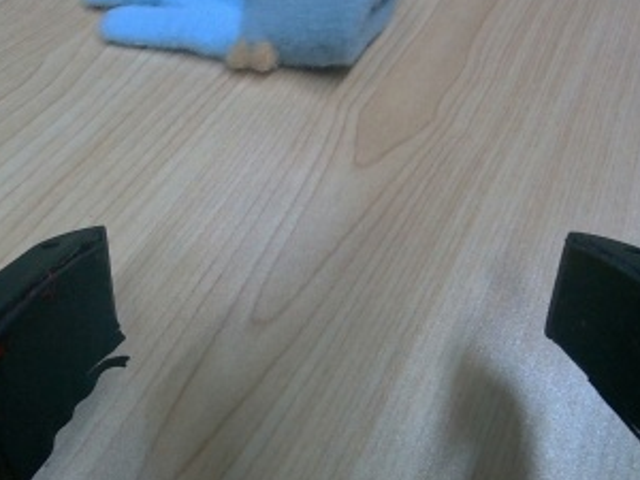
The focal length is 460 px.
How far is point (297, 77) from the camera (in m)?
0.167
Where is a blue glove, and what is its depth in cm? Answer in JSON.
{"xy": [259, 22], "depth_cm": 16.5}
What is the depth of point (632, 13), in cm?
18.2
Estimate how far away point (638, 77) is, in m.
0.161
